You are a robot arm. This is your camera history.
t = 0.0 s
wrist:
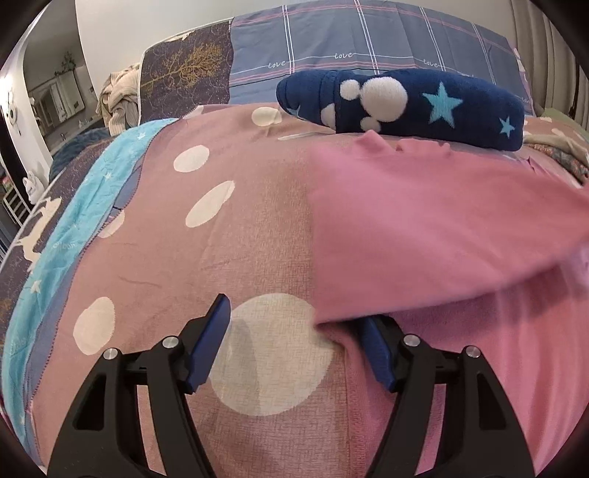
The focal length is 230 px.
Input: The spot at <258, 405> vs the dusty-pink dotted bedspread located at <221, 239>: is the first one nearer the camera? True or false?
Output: True
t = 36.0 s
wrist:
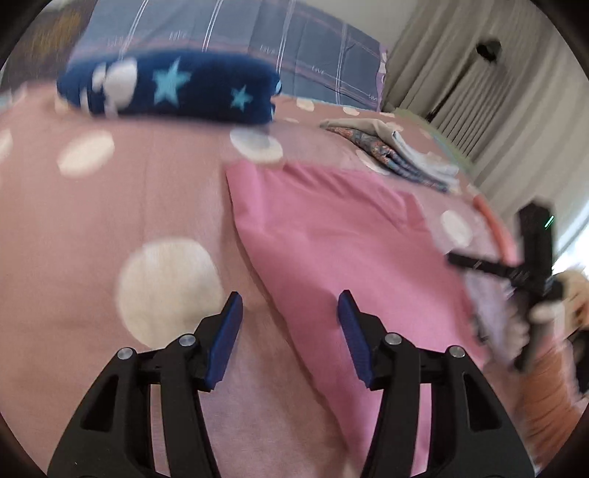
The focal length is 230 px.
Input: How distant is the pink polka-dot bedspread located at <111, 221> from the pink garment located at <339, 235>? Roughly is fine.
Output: It's about 7 inches.
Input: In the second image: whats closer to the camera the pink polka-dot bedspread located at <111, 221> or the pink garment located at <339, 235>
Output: The pink polka-dot bedspread is nearer the lens.
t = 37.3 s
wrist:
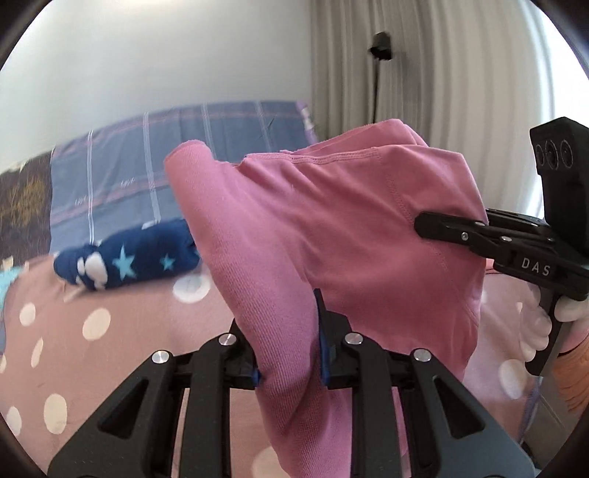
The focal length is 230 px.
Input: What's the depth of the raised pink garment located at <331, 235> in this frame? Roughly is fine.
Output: 7 inches.
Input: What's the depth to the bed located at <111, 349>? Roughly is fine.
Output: The camera is 9 inches from the bed located at <111, 349>.
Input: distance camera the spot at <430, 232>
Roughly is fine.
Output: 6 inches.
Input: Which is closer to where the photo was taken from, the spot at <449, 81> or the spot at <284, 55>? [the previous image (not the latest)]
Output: The spot at <284, 55> is closest.
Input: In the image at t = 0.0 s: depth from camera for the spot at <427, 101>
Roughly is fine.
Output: Approximately 8 inches.
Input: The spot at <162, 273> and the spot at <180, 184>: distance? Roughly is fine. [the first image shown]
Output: Just about 7 inches.
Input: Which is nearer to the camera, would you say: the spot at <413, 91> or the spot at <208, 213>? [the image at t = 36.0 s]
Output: That would be the spot at <208, 213>.
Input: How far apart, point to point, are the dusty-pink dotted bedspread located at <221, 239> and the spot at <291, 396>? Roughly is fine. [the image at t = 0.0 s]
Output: I'd say 5 inches.
